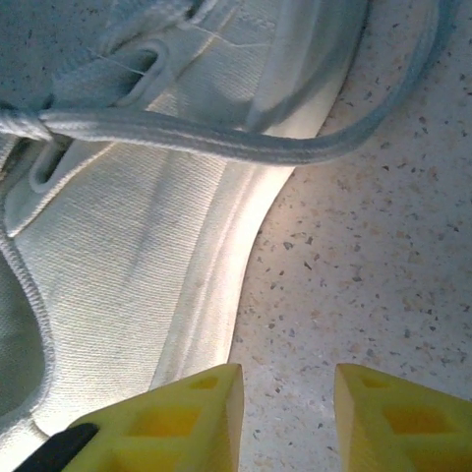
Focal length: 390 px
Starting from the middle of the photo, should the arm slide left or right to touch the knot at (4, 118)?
left
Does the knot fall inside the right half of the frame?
no
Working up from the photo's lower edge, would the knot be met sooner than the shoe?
no
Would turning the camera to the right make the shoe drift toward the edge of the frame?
yes
